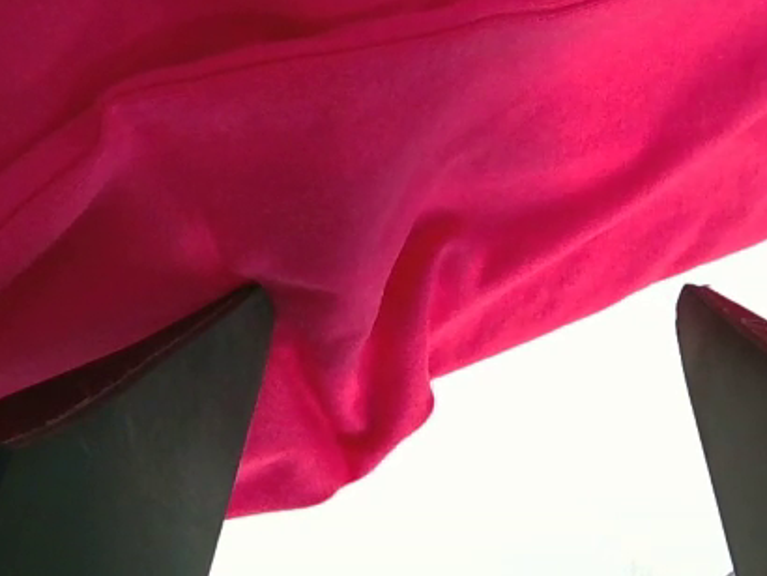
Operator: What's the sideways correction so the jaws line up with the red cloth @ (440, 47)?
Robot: right by 0.6 centimeters
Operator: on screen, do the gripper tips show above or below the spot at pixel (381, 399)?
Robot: above
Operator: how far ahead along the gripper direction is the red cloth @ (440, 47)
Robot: 2.0 centimeters
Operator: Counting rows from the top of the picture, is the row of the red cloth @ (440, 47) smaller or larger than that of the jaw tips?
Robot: smaller
